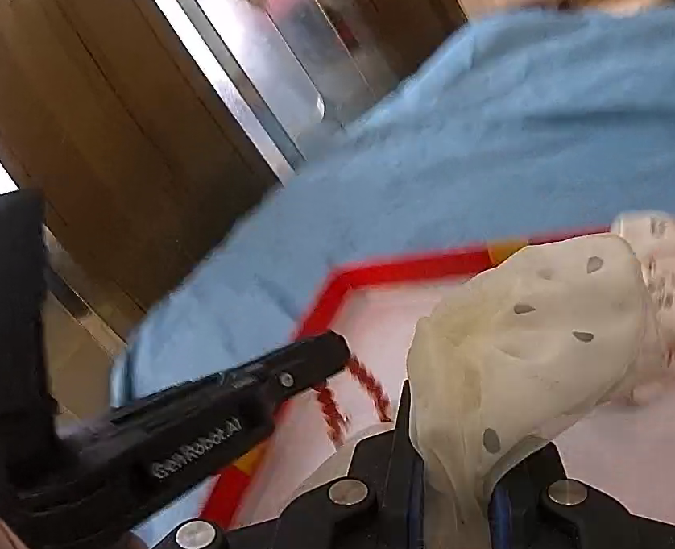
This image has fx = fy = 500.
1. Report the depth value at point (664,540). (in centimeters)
5.8
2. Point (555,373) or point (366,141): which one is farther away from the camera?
point (366,141)
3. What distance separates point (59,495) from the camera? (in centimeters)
10.0
